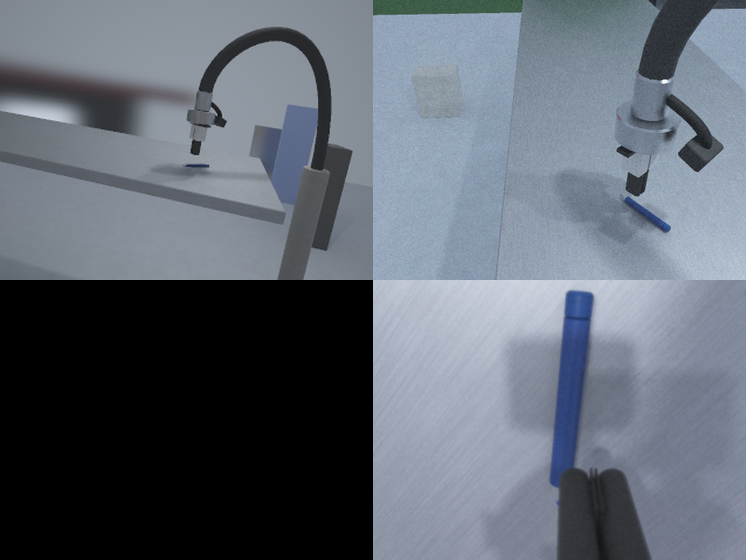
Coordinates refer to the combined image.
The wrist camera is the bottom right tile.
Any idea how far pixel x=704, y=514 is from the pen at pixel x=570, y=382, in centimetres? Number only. 9.8
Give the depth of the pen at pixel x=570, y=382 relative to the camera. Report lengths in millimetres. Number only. 130
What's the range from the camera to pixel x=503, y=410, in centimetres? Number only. 14.6
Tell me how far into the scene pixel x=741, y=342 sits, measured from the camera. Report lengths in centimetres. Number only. 13.3
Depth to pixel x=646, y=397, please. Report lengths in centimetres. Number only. 14.2
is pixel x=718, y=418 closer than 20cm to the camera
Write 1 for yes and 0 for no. 1
